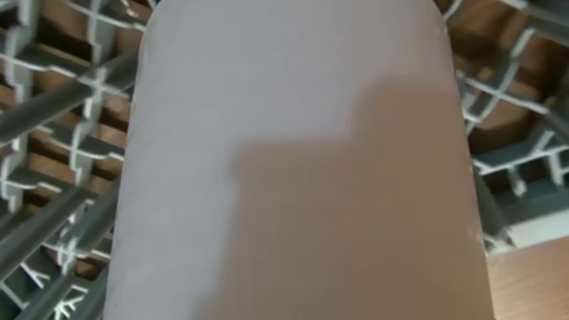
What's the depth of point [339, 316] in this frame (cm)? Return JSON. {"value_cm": 4.9}
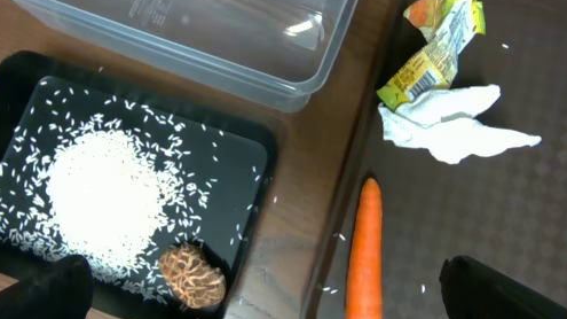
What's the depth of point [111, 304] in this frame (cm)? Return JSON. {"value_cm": 32.4}
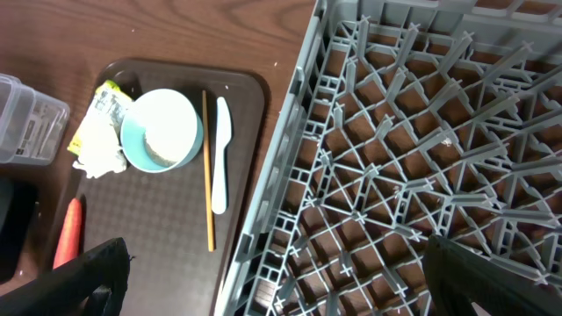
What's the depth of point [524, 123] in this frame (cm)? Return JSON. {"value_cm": 33.2}
